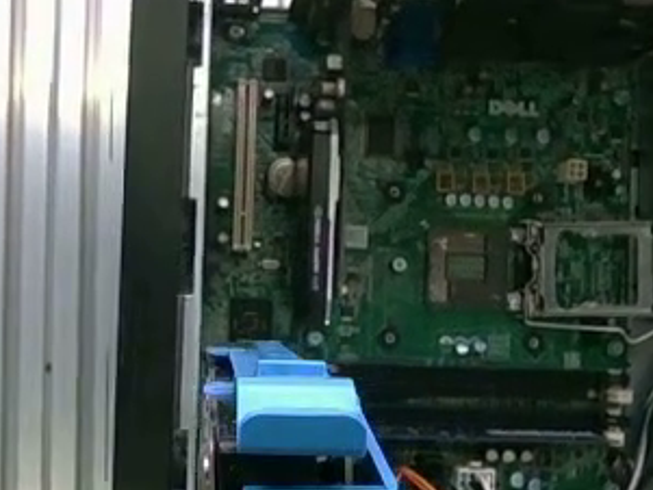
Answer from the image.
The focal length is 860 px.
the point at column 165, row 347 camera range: 274 millimeters.
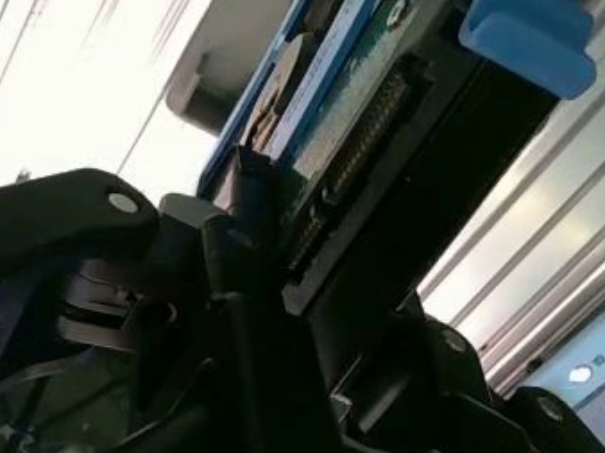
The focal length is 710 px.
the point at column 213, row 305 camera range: 98 millimeters.
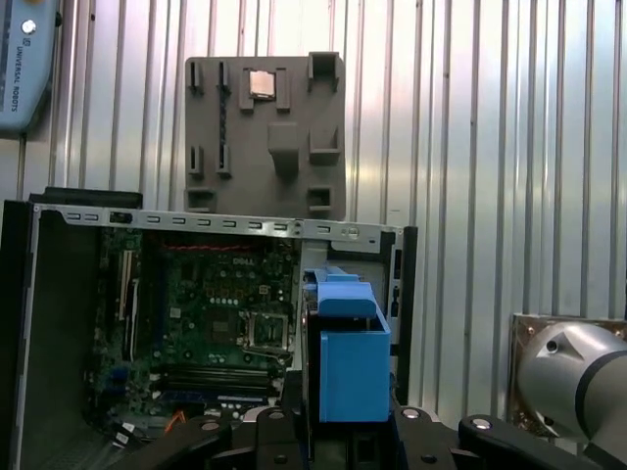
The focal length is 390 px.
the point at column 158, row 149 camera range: 513 millimeters.
